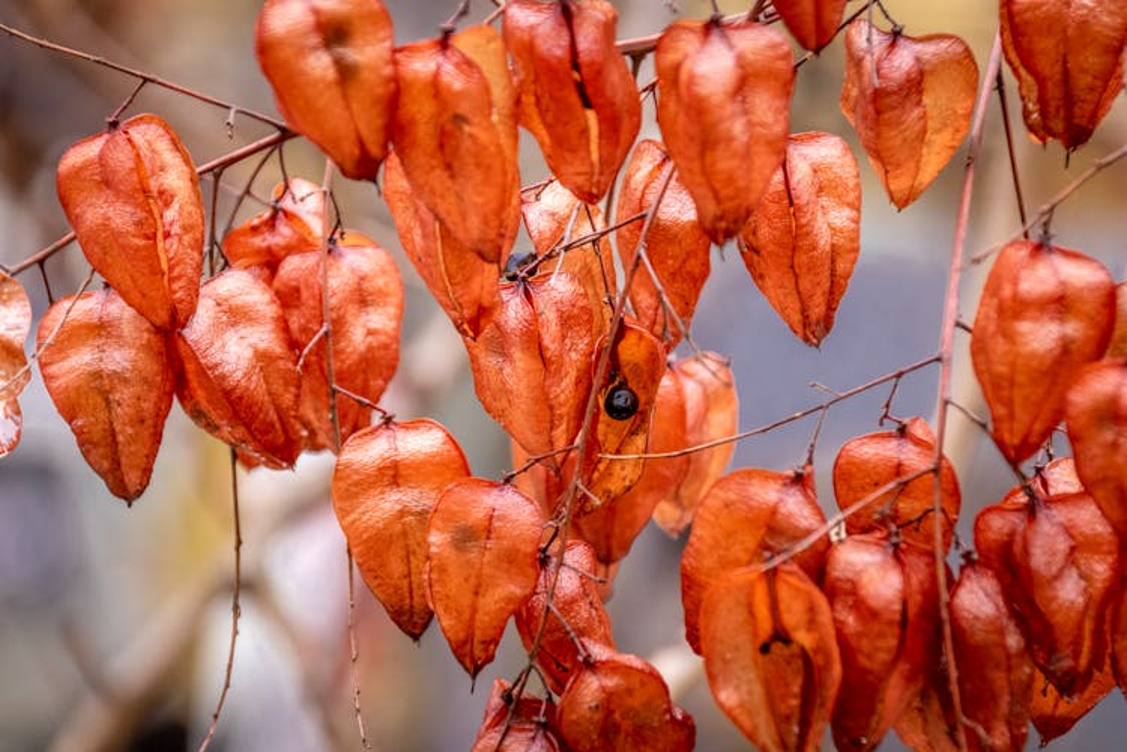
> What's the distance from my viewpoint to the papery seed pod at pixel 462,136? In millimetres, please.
Somewhere near 413 millimetres.
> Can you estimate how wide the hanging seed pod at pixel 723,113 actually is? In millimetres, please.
Somewhere near 26 millimetres.
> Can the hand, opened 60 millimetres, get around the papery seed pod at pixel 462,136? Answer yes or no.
Yes.
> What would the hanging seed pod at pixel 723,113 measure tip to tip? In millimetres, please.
Maybe 45 millimetres.
